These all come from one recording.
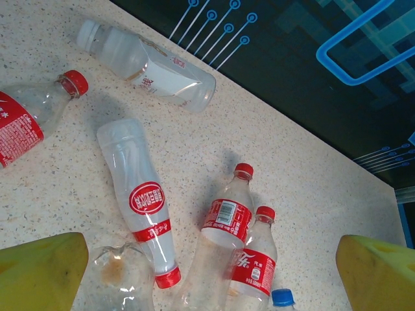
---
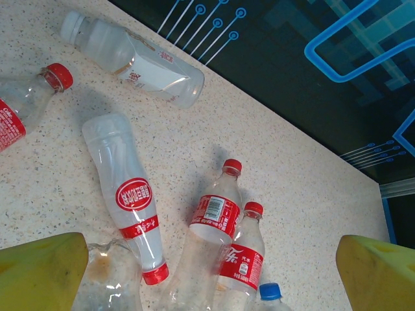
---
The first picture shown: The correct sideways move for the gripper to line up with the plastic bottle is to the left.
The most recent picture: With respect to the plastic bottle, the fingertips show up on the right side of the frame.
